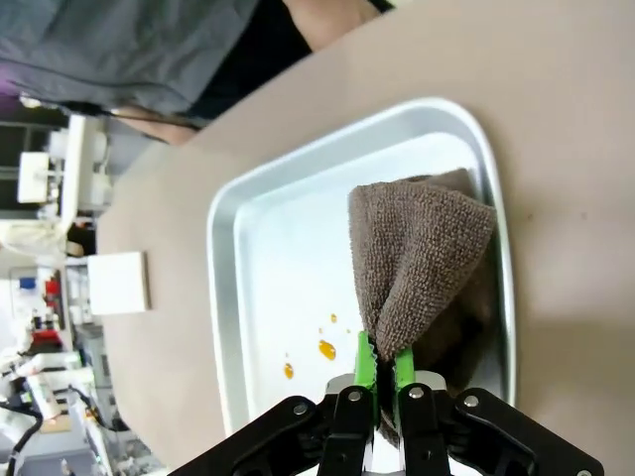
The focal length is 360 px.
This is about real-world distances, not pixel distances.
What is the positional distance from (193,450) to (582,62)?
25.50 inches

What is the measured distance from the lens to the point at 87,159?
151.2 cm

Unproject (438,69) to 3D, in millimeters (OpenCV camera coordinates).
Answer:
(84, -120, 213)

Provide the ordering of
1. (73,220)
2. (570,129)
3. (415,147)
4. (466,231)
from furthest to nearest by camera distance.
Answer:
(73,220)
(415,147)
(570,129)
(466,231)

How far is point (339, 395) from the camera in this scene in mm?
101

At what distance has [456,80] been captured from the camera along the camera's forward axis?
0.203 metres

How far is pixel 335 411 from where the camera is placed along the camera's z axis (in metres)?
0.093

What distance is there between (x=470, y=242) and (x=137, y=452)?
2.771 meters

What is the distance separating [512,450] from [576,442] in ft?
0.457

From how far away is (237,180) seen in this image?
335 mm

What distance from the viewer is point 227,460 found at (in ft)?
0.251

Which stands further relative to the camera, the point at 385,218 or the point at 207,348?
the point at 207,348

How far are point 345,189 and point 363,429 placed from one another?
20.9 centimetres

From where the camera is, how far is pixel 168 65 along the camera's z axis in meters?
0.361

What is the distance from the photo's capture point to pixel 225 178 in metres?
0.397

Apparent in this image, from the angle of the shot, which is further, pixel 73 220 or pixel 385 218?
pixel 73 220

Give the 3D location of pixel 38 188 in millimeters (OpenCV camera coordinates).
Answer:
(-3637, -793, 3789)

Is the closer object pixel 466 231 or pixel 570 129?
pixel 466 231

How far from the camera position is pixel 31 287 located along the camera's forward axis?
166.70 inches

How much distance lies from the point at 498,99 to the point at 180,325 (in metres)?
0.475

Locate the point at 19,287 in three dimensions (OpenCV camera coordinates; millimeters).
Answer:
(-4348, 569, 4100)

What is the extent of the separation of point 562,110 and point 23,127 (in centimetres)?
664.0

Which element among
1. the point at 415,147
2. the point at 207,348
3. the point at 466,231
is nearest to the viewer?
the point at 466,231
